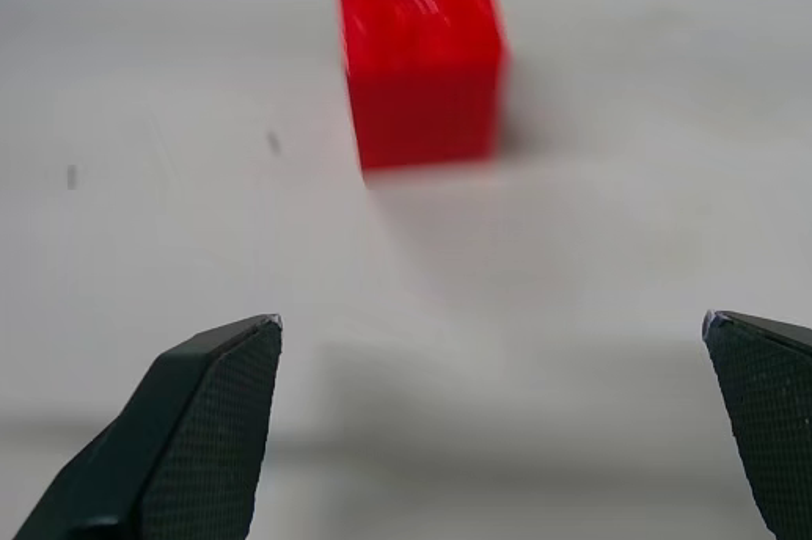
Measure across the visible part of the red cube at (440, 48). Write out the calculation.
Real span ≈ 2.9 cm
Opposite edges: (344, 58), (504, 43)
Apparent span = √((504 - 344)² + (58 - 43)²) = 161 px
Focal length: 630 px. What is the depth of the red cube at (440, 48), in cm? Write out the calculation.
Distance = focal length · real span / apparent span = 630 · 2.9 / 161 = 11.3 cm
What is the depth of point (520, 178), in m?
0.14
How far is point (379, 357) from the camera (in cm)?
12.0
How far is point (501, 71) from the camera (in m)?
0.12
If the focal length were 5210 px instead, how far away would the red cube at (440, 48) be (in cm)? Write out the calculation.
Distance = focal length · real span / apparent span = 5210 · 2.9 / 161 = 93.8 cm
